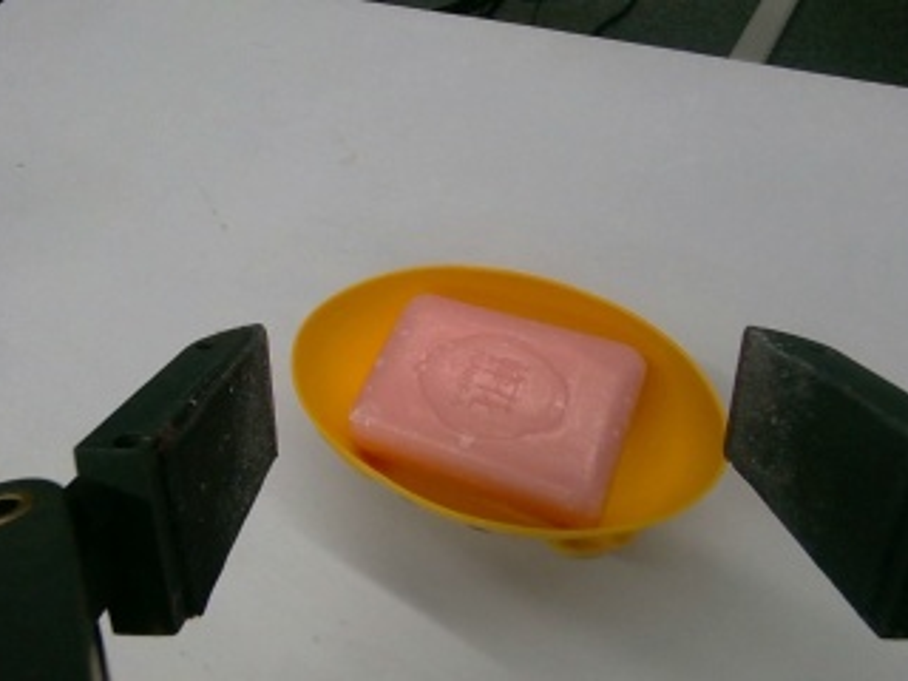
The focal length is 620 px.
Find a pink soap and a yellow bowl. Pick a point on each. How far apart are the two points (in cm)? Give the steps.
Pink soap: at (497, 395), depth ~ 17.1 cm
Yellow bowl: at (671, 461), depth ~ 16.7 cm
Difference in the image plane ~ 5.0 cm
Depth difference = 17.1 - 16.7 = 0.4 cm
Straight-line distance = sqrt(difference in the image plane**2 + depth difference**2) = sqrt(5.0**2 + 0.4**2) = 5.0 cm
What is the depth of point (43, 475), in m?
0.250
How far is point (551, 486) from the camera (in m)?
0.158
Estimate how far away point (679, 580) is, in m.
0.191
